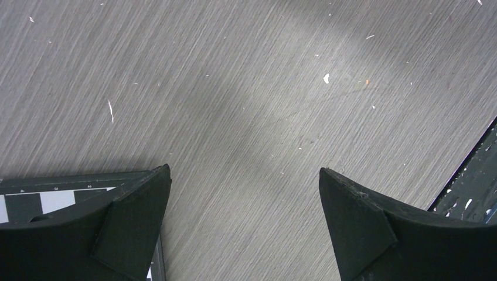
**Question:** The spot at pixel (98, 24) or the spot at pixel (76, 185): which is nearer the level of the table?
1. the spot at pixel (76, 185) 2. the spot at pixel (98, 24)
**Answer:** 2

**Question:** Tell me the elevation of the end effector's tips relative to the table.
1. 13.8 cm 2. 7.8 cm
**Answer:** 1

